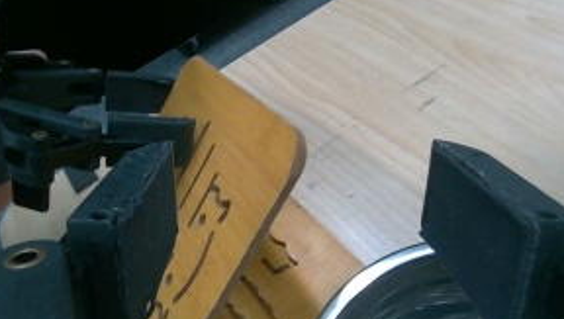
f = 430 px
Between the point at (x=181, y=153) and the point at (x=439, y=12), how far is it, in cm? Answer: Roughly 27.0 centimeters
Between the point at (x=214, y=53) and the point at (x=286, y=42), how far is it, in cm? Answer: Roughly 112.8 centimeters
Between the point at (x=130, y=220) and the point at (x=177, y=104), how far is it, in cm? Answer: Roughly 17.2 centimeters
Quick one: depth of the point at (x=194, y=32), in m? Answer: Roughly 1.342 meters
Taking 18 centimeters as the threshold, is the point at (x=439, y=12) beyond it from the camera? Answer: Yes
